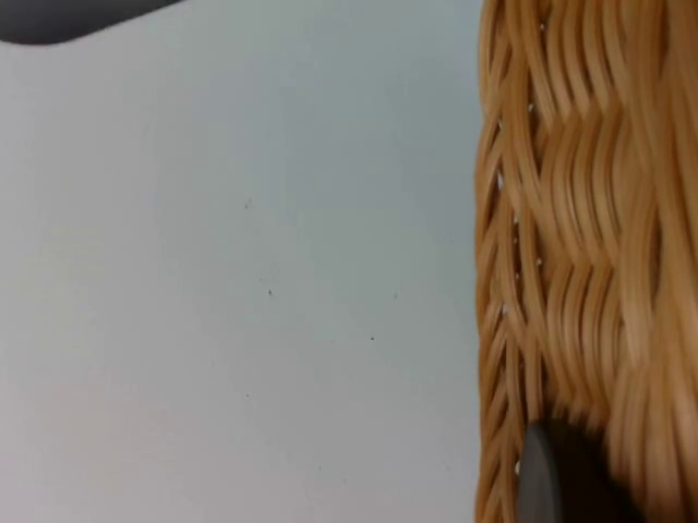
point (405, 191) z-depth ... 0.323 m.
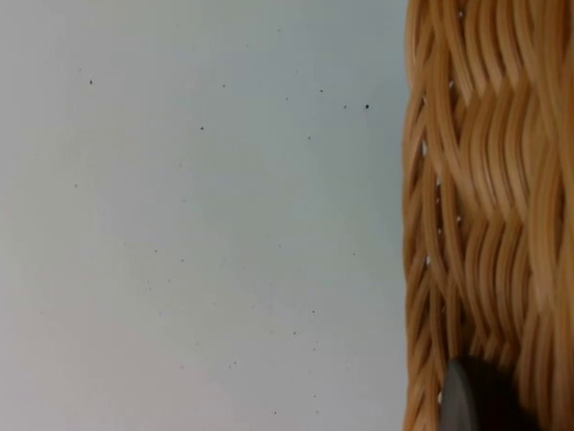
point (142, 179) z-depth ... 0.262 m.
